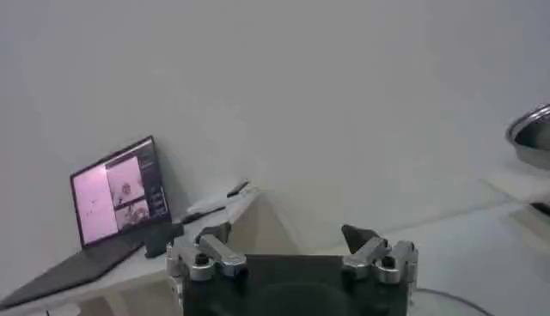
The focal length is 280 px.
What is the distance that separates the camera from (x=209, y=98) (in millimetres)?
721

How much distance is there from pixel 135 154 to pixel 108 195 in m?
0.157

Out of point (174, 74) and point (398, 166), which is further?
point (174, 74)

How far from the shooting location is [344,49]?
1.966 ft

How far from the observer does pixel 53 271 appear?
73.3cm

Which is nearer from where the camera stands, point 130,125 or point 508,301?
point 508,301

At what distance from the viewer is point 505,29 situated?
509mm

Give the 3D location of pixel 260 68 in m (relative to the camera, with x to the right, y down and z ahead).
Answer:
(-0.035, -0.219, 0.663)

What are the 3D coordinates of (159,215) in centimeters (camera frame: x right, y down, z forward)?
(-31.6, 14.8, 76.9)

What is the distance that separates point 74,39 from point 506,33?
1.060 m

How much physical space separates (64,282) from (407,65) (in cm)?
83.3

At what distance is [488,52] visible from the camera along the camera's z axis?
0.524 m

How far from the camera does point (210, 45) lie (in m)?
0.690

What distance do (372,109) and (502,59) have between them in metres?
0.241

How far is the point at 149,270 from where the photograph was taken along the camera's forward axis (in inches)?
18.22

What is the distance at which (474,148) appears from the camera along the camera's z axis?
1.865ft

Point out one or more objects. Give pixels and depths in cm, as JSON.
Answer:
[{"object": "open laptop", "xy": [116, 206], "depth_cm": 83.0}]

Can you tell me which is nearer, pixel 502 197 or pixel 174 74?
pixel 502 197
